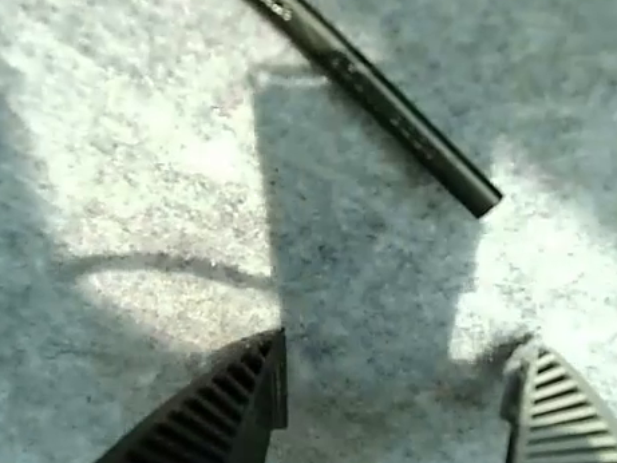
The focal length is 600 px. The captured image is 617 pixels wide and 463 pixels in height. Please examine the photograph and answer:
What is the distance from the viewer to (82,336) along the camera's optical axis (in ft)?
0.436

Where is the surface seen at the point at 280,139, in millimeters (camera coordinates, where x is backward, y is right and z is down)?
(-99, -5, -15)

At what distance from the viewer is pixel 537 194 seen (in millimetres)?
99

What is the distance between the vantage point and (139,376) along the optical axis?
139mm

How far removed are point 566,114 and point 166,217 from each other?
69 mm

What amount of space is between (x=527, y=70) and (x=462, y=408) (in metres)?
0.076

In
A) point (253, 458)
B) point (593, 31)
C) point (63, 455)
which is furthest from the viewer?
point (63, 455)

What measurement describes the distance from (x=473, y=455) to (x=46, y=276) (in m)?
0.103

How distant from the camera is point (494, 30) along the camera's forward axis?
0.085 metres

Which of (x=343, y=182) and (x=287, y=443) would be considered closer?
(x=343, y=182)

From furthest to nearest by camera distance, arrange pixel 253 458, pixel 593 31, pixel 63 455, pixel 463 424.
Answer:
pixel 63 455
pixel 463 424
pixel 253 458
pixel 593 31

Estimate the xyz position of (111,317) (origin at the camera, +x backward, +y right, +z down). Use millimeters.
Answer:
(-129, -42, 18)

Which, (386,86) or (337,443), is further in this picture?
(337,443)

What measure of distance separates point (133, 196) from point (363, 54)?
0.048 meters

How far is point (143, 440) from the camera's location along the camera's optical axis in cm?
9.3

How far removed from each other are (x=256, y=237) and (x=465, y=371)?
52mm

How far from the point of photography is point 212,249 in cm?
11.4

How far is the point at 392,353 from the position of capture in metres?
0.124

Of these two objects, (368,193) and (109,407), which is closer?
(368,193)

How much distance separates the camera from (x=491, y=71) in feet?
0.291

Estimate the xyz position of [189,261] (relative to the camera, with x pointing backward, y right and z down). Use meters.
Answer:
(-0.117, -0.023, 0.006)

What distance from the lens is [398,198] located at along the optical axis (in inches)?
4.05
